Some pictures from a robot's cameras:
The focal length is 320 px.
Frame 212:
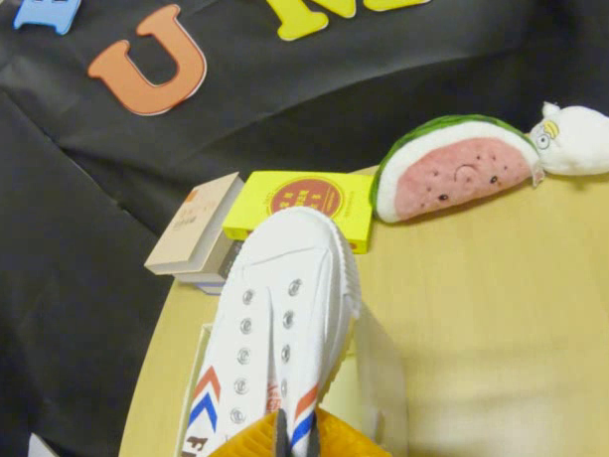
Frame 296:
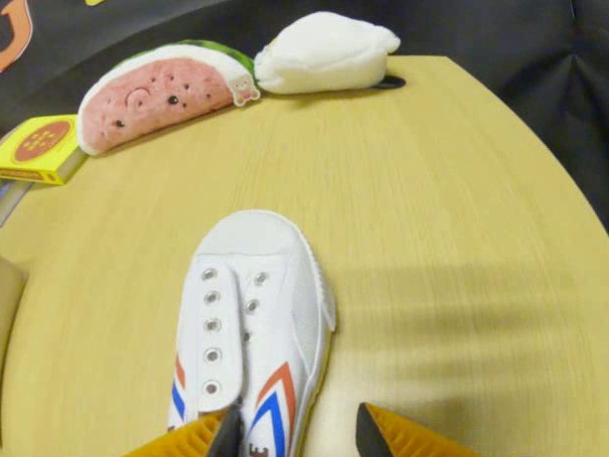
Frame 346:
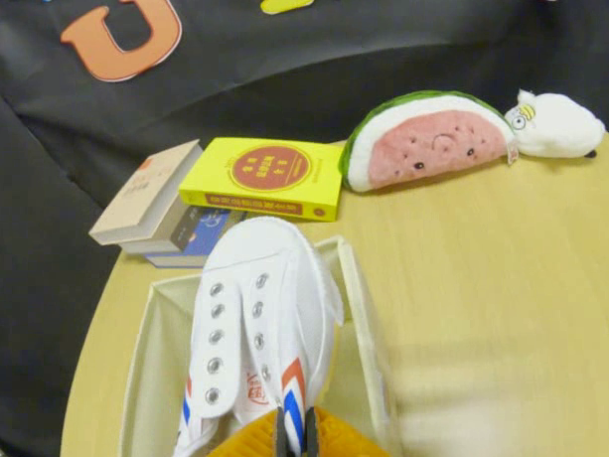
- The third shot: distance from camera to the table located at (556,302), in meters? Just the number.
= 0.279
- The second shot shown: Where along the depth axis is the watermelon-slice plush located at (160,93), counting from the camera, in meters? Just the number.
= 0.373
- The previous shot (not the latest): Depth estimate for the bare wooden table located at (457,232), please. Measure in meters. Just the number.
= 0.205
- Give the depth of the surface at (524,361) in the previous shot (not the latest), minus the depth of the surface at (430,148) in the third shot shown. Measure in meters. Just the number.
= -0.309
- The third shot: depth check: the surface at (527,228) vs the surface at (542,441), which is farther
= surface at (527,228)
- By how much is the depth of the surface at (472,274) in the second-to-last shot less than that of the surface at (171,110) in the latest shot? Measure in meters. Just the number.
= 0.534
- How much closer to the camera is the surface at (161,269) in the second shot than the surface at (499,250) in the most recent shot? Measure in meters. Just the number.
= 0.123
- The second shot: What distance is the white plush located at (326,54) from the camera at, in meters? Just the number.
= 0.325
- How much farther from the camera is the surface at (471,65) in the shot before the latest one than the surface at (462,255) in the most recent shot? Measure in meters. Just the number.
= 0.162
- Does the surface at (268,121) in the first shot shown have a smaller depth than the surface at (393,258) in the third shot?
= Nope.
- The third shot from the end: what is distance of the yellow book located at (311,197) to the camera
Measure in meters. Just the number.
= 0.588
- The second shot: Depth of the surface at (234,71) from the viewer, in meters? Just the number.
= 0.383
